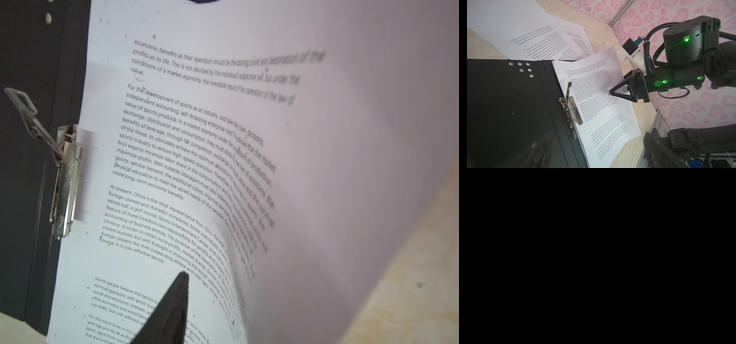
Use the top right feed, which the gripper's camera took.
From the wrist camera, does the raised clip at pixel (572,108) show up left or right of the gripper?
Left.
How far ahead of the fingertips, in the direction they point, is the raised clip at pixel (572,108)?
About 12.1 centimeters.
